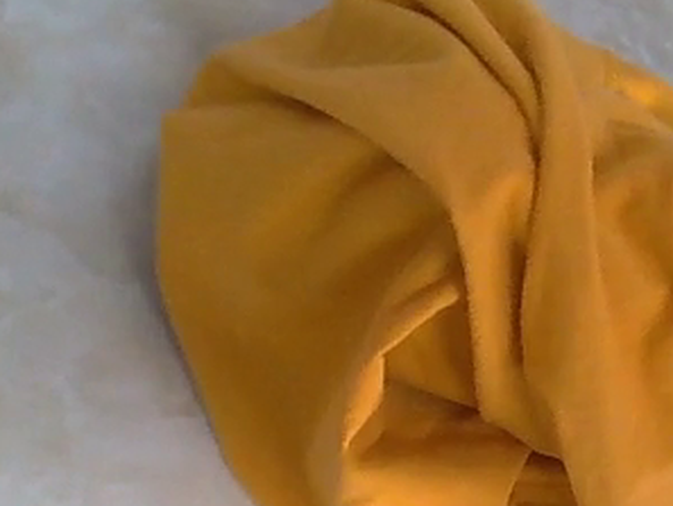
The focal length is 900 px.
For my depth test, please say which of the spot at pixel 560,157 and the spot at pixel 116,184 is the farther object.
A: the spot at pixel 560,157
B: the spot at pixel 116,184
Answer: B
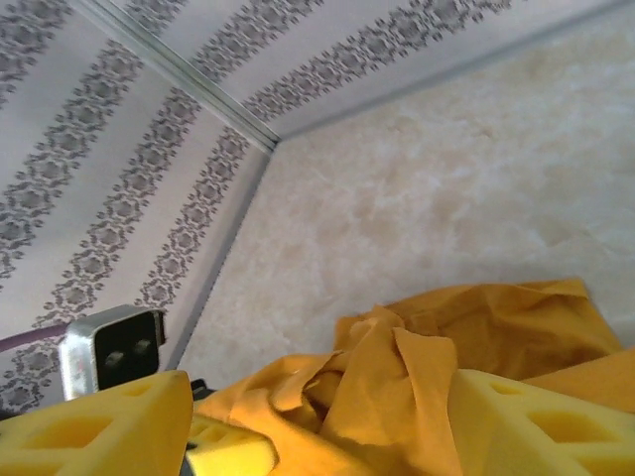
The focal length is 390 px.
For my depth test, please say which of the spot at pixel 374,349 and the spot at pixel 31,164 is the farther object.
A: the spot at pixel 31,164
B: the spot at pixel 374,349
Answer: A
